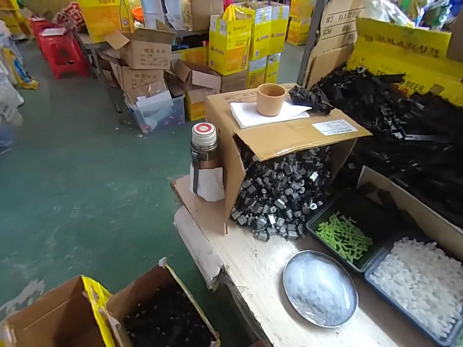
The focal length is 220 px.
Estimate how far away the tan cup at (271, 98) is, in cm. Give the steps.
Edge pixels: (270, 83), (270, 117)
Real span ≈ 7.9 cm
Apparent span = 117 - 83 = 34 px
Distance = focal length · real span / apparent span = 220 · 7.9 / 34 = 51.1 cm
